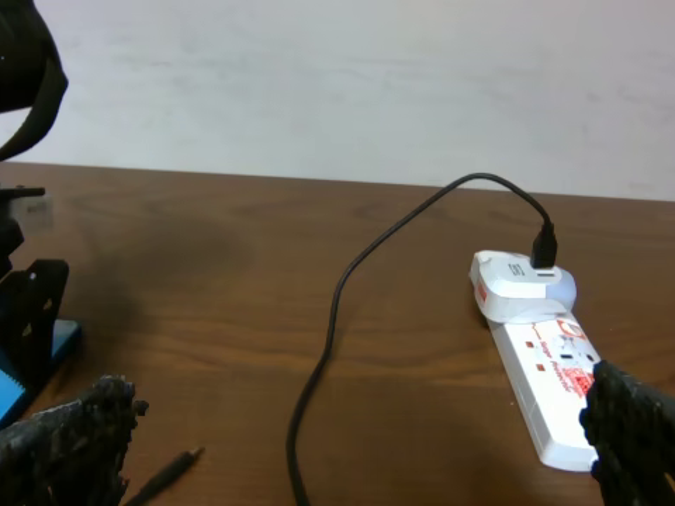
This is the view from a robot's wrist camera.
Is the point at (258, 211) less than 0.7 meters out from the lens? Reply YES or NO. YES
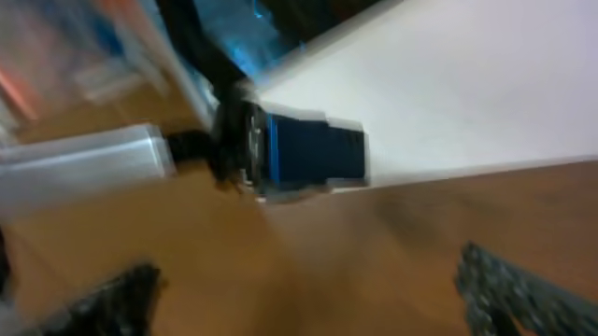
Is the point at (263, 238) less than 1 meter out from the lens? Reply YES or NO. YES
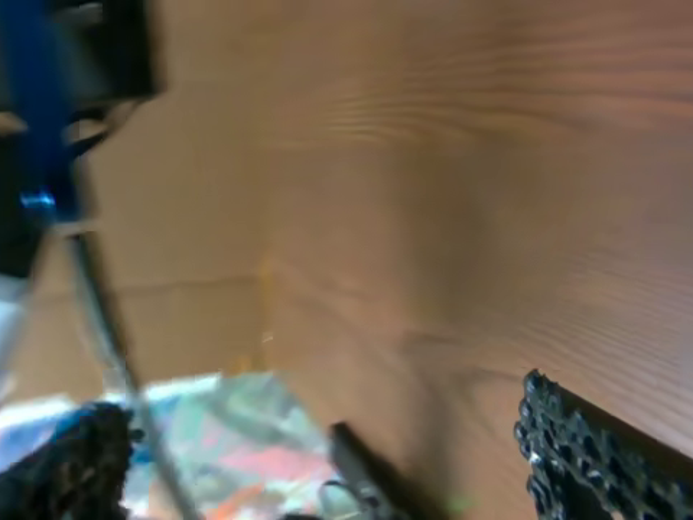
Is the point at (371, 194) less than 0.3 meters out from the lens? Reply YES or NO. NO
